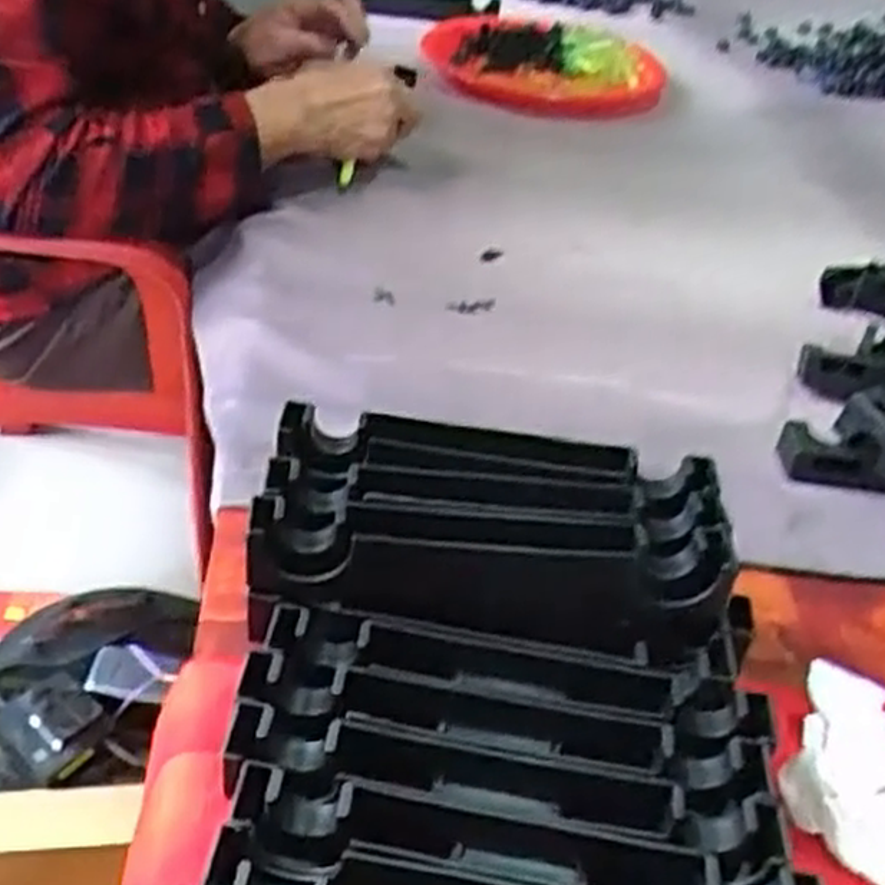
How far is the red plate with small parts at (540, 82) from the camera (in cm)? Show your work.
Edges: (420, 44), (663, 92)
True span ≈ 26.1 cm
Span in the image = √((663 - 420)² + (92 - 44)²) = 248 px
Focal length ≈ 1070 px
Distance from the camera = focal length · true span / span in the image = 1070 · 26.1 / 248 = 112.6 cm
